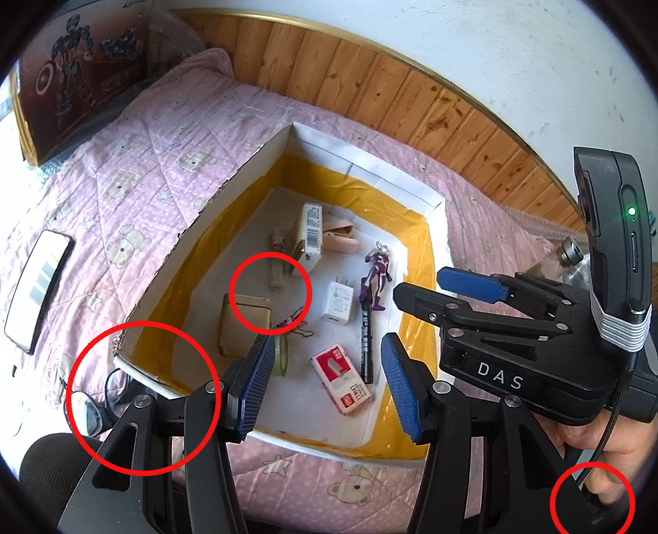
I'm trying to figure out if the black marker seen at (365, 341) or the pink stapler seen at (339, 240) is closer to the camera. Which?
The black marker is closer to the camera.

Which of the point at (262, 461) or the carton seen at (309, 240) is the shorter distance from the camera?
The point at (262, 461) is nearer the lens.

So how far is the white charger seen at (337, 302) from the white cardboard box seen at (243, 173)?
Roughly 0.168 m in a straight line.

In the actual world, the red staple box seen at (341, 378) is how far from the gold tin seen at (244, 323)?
It comes to 0.113 m.

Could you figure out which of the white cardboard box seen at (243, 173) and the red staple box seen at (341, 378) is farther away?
The red staple box, it's more distant.

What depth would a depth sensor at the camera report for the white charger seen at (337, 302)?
About 0.283 m.

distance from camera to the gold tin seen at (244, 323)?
Approximately 0.212 m.

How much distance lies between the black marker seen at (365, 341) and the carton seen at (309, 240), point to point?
Approximately 0.129 m.

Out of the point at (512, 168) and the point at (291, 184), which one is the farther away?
The more distant is the point at (512, 168).

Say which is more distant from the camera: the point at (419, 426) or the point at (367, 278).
The point at (367, 278) is farther.

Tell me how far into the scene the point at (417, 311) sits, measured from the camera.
Looks like 0.137 m.

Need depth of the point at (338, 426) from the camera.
Depth: 0.231 m.

